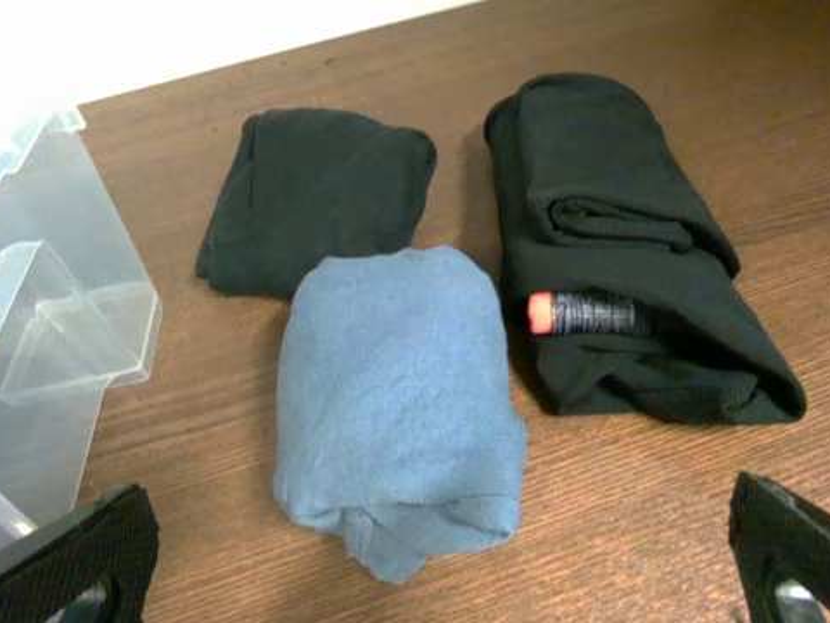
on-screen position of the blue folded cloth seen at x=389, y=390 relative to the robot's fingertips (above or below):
above
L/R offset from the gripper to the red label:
right: 2 inches
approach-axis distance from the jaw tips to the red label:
6 inches
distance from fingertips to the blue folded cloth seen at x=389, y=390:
4 inches
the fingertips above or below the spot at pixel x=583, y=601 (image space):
above
